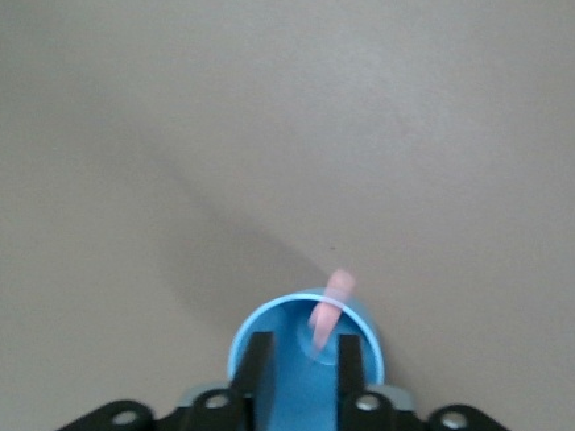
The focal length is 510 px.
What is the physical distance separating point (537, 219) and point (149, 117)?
0.293 meters

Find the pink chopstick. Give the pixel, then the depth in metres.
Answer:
(331,310), 0.292 metres

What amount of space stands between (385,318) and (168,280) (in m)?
0.161

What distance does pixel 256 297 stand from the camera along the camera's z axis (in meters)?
0.376

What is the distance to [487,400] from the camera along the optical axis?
0.342m

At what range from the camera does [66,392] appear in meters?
0.406

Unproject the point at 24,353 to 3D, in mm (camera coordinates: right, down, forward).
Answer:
(-197, 104, 414)

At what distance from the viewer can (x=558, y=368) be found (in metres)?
0.332

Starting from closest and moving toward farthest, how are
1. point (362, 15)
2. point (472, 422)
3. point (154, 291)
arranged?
1. point (472, 422)
2. point (362, 15)
3. point (154, 291)

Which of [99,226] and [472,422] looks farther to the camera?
[99,226]

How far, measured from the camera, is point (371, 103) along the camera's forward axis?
0.361 meters

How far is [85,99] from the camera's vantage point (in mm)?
408

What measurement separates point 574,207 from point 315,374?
0.674 feet

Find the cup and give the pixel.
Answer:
[371, 352]

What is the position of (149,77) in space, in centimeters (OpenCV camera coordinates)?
(-10.5, -10.7, 39.7)

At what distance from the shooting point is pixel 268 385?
15.4 cm

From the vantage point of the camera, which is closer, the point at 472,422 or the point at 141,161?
the point at 472,422

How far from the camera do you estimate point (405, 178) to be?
355mm

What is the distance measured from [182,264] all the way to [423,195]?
18.3 cm
